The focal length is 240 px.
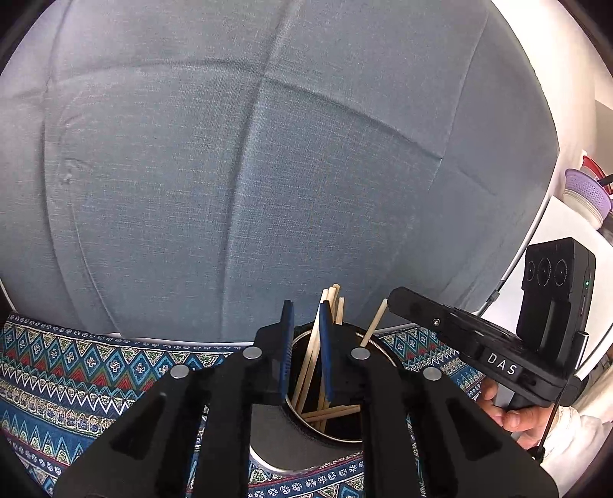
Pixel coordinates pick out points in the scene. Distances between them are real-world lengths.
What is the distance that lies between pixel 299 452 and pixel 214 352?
0.682ft

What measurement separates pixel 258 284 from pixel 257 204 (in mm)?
93

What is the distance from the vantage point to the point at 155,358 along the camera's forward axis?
236 millimetres

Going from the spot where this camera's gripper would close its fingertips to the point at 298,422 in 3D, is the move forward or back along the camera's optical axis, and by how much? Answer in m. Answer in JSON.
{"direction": "back", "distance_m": 0.020}

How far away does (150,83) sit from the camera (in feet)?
0.351

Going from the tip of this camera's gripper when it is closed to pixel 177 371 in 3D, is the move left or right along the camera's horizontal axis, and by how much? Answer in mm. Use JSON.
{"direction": "left", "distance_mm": 45}

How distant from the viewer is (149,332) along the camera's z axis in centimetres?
24.4

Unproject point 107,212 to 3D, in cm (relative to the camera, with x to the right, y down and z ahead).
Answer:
(-17.1, -3.2, 14.9)

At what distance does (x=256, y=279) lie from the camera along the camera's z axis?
243 millimetres

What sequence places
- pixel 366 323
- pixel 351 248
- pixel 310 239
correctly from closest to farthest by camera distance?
pixel 310 239 → pixel 351 248 → pixel 366 323

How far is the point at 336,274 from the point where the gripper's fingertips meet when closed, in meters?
0.150

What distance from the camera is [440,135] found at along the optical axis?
0.206 m

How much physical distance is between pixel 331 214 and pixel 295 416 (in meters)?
0.173

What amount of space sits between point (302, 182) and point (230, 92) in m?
0.095

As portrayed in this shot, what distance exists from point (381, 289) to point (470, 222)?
0.189 meters

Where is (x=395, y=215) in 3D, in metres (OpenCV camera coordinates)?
(0.101, -0.038, 0.250)

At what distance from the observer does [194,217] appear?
0.595 ft

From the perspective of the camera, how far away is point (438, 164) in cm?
22.7

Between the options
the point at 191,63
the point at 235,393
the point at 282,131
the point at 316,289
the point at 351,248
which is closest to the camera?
the point at 235,393

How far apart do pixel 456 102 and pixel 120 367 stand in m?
0.514

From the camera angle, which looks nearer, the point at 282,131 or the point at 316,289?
the point at 282,131

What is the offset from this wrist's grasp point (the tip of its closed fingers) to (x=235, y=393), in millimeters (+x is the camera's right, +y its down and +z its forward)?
(-21, 9, -70)

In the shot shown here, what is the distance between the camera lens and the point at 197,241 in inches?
7.68

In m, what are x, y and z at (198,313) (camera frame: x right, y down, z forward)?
(-0.125, 0.075, 0.250)

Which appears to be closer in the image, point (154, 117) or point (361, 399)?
point (361, 399)

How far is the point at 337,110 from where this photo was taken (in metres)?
0.165

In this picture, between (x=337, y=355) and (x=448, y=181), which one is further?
(x=448, y=181)
